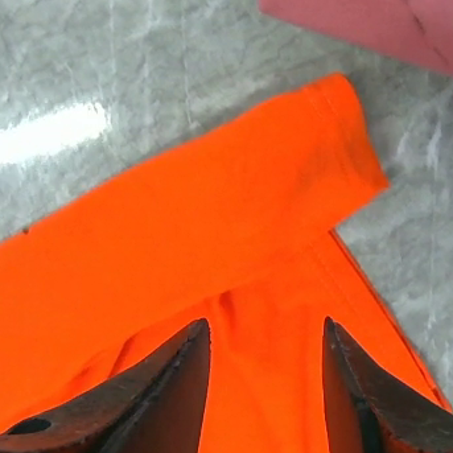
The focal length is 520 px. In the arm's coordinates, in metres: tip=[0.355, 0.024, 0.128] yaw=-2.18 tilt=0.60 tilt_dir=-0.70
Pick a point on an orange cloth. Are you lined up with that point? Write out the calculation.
Orange cloth: pixel (211, 231)
Spot straight below the gripper: (259, 242)
Error right in the picture ≈ -0.023 m
Error up in the picture ≈ 0.006 m
Picture right, in the arm's axes = (cos(yaw), sin(yaw)) = (cos(-2.18), sin(-2.18)) = (-0.572, -0.820)
Picture up, in the arm's axes = (-sin(yaw), cos(yaw)) = (0.820, -0.572)
Move = error right * picture right + error up * picture up = -0.023 * (-0.572, -0.820) + 0.006 * (0.820, -0.572) = (0.018, 0.015) m
Target = tip + move = (0.355, 0.024) + (0.018, 0.015) = (0.373, 0.039) m
Length of the move = sqrt(0.018^2 + 0.015^2) = 0.023 m
Lined up (within 0.02 m)? 0.023 >= 0.02, so no
